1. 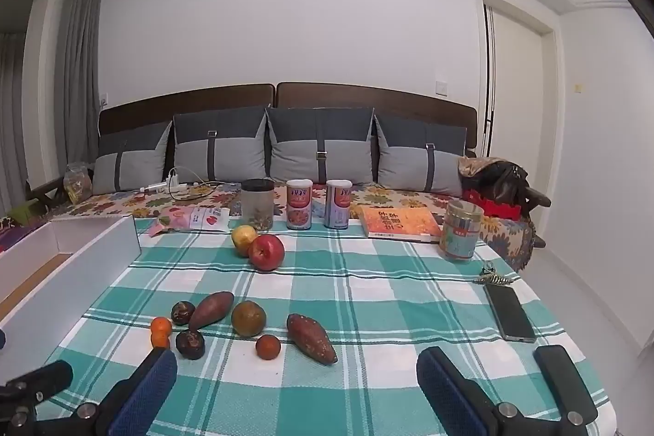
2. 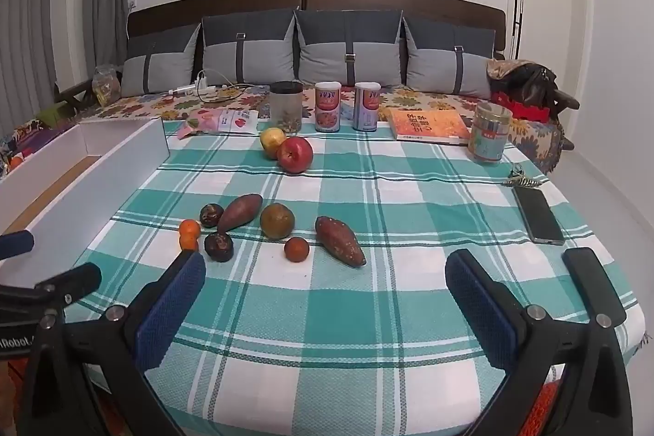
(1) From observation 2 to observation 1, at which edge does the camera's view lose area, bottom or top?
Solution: bottom
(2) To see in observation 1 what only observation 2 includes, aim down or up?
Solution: down
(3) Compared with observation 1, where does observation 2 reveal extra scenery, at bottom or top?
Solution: bottom
